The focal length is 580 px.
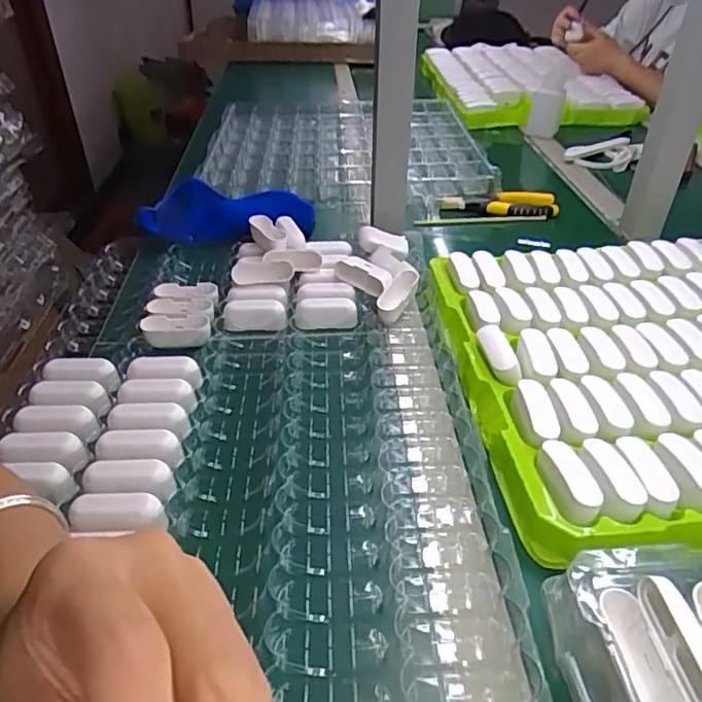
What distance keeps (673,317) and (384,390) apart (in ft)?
0.984

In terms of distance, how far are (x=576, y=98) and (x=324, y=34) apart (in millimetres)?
857

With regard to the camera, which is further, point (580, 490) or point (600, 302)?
point (600, 302)

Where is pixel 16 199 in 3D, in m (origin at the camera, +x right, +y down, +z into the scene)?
(-0.636, -0.289, 1.098)

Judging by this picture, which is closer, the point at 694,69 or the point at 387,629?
the point at 387,629

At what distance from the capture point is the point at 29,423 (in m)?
0.459

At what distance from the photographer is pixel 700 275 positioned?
24.50 inches

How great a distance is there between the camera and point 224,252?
0.705m

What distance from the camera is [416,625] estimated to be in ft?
1.171

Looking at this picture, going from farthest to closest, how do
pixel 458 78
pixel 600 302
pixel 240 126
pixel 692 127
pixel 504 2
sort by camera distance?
1. pixel 504 2
2. pixel 458 78
3. pixel 240 126
4. pixel 692 127
5. pixel 600 302

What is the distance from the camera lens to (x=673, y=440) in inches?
17.45

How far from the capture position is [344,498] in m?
0.436

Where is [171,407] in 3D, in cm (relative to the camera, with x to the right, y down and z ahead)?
(-14.8, 4.6, 47.6)

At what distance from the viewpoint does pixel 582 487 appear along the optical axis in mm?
404

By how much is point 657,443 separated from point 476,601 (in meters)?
0.195

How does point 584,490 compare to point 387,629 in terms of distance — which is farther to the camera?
point 584,490

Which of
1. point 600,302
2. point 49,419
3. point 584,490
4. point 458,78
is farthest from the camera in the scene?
point 458,78

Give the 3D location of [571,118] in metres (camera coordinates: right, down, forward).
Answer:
(0.431, -0.453, 1.126)

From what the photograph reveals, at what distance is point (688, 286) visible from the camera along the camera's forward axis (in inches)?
23.87

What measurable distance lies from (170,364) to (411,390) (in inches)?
8.65

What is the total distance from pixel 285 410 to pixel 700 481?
31.5 cm

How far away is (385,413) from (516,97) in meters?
0.971

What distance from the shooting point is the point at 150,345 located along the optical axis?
1.818ft
